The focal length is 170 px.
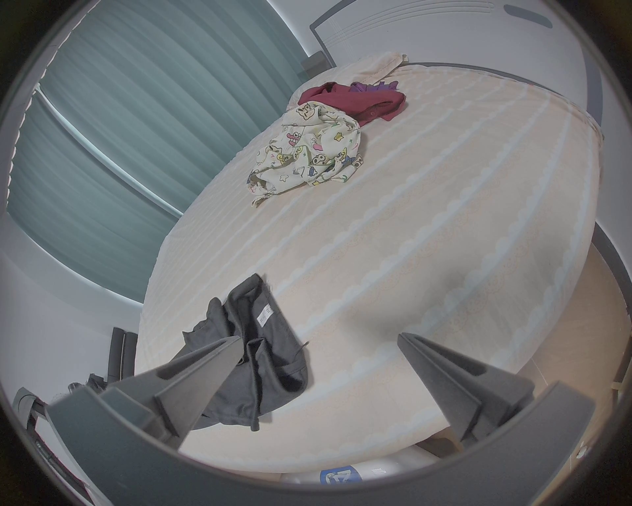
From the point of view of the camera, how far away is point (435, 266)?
0.531ft

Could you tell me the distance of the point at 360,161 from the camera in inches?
11.70

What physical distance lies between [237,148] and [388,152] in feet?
4.75

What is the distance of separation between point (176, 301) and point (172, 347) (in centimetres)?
16.5

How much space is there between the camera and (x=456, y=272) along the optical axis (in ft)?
0.48

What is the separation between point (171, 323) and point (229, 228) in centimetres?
37.2

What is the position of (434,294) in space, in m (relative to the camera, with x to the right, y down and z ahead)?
(0.122, 0.042, 0.151)

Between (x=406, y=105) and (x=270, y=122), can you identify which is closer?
(x=406, y=105)

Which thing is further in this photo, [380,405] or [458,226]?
[458,226]

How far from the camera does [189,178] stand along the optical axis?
1.21 m

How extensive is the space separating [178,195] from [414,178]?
1.77 meters

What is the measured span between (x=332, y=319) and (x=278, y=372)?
9.5 cm

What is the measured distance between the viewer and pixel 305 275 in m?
0.25

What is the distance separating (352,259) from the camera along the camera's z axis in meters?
0.22

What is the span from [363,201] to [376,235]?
0.07 m

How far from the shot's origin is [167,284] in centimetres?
61.2

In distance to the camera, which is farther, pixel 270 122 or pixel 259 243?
pixel 270 122

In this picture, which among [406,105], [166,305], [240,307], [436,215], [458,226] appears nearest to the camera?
[458,226]

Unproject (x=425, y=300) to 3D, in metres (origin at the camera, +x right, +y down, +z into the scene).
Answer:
(0.112, 0.048, 0.153)

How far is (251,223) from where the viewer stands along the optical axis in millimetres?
403

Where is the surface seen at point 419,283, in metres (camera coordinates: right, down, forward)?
(0.111, 0.032, 0.164)

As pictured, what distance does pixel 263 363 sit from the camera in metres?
0.20

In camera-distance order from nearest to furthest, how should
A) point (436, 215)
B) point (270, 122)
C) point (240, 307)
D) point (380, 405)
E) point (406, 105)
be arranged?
point (380, 405), point (436, 215), point (240, 307), point (406, 105), point (270, 122)
